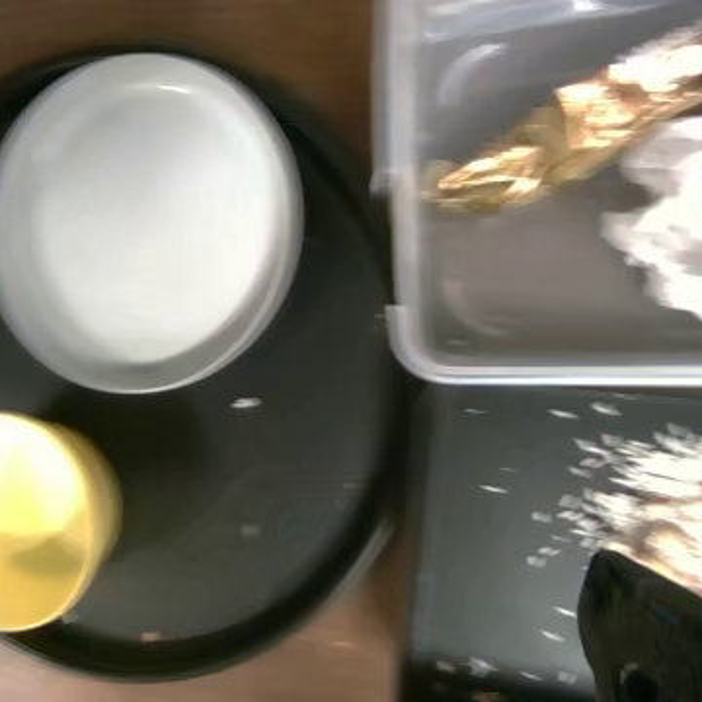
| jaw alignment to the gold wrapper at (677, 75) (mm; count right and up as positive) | [176, 67] |
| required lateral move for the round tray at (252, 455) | left |
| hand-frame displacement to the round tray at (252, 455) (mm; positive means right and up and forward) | [-14, -131, 229] |
